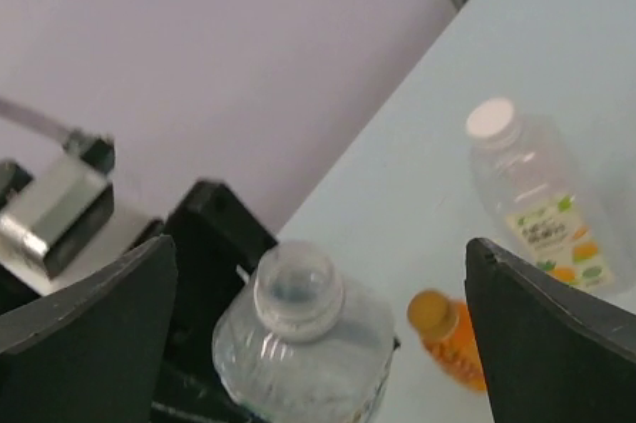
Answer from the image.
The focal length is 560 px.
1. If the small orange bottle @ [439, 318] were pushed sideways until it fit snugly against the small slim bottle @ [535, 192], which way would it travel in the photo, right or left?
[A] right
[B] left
A
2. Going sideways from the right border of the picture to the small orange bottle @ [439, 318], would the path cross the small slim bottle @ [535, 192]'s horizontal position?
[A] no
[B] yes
B
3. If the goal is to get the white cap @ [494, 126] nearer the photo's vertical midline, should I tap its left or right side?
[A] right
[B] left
A
